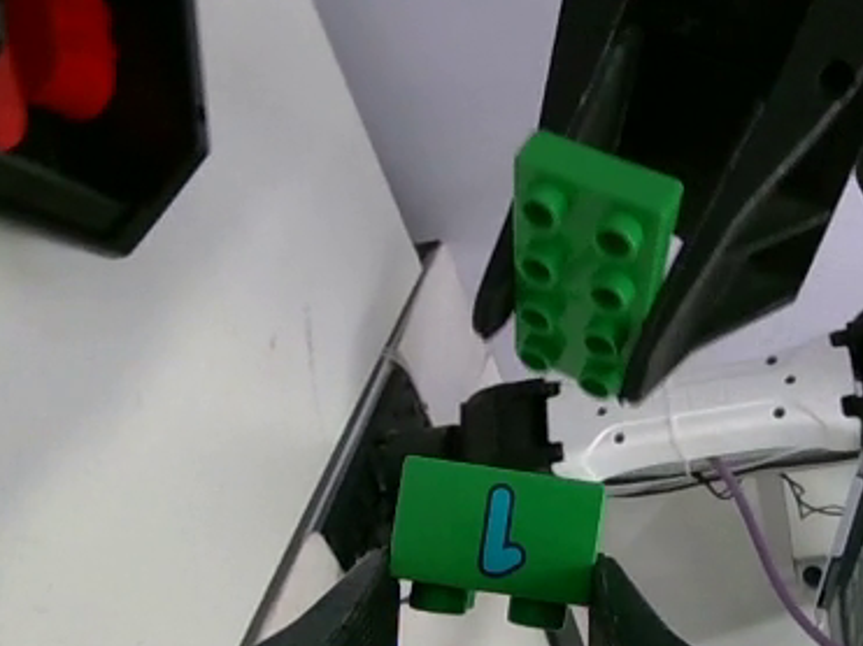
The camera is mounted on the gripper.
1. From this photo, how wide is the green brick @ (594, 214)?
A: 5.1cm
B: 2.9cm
B
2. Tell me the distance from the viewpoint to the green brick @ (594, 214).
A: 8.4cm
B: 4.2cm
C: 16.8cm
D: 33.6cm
C
